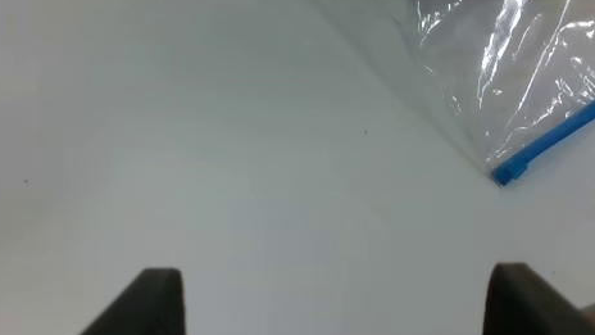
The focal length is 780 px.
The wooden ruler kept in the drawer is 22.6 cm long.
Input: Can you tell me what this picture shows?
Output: A pale, plain surface with a clear bag that has a blue slider in the upper right, and dark gripper tips at the bottom edge.
Input: To center the gripper on the bag near (516, 37), go left or right? Tell me briefly.
Output: Measured against the claw, the bag near (516, 37) lies right.
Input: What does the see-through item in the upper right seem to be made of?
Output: It seems to be made of thin clear plastic.
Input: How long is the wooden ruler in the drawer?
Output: 22.6 cm
Input: Depth to the bag near (516, 37), please. Answer in a sentence.
Output: From the viewpoint of this photo, the bag near (516, 37) is 502 mm away.
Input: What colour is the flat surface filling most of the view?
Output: Pale grey or off-white
